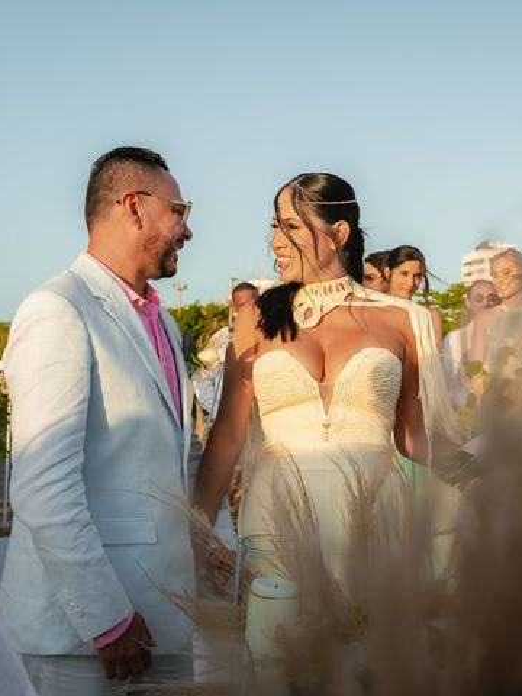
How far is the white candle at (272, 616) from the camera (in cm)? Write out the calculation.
Edges: (271, 576), (263, 657)
Physical size ≈ 8.7 cm
Size in the image = √((271 - 263)² + (657 - 576)²) = 81 px
Focal length ≈ 910 px
Distance from the camera = focal length × physical size / size in the image = 910 × 8.7 / 81 = 97.7 cm
